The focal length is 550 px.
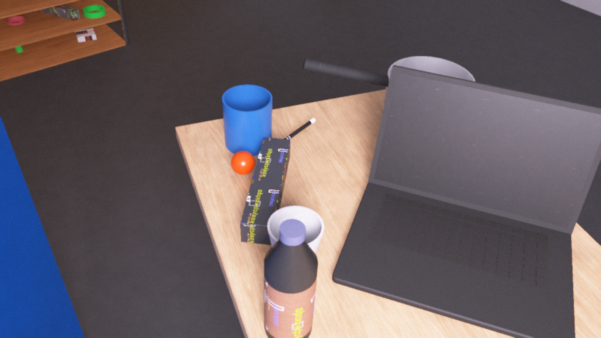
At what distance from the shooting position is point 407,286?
0.789 m

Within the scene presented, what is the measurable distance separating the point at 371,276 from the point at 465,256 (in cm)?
15.4

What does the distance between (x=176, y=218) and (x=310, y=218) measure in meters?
1.108

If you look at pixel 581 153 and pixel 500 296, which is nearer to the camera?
pixel 500 296

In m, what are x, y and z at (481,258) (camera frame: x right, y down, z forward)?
(0.274, 0.136, 0.834)

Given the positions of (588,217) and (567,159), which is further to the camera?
(588,217)

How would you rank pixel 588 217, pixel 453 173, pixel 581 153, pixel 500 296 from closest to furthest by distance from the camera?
pixel 500 296, pixel 581 153, pixel 453 173, pixel 588 217

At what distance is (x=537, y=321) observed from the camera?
0.753 metres

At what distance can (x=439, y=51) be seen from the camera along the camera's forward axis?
2.790m

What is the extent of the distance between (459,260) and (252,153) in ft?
1.351

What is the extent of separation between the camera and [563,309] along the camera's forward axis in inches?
30.32

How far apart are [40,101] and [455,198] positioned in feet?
6.464

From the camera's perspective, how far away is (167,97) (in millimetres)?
2376

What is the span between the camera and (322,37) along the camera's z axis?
9.386 feet

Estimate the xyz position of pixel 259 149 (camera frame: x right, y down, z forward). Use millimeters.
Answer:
(-76, -36, 1013)

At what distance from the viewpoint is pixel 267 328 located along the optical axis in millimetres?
716

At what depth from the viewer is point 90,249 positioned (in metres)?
1.716

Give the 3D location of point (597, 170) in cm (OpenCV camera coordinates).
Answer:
(114.1, 0.6, 211.5)

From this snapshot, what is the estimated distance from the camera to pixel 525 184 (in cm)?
87.8

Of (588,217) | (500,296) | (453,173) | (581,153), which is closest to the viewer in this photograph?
(500,296)

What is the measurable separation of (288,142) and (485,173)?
0.339m

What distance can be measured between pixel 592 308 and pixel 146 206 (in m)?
1.436

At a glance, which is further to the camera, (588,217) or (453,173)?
(588,217)
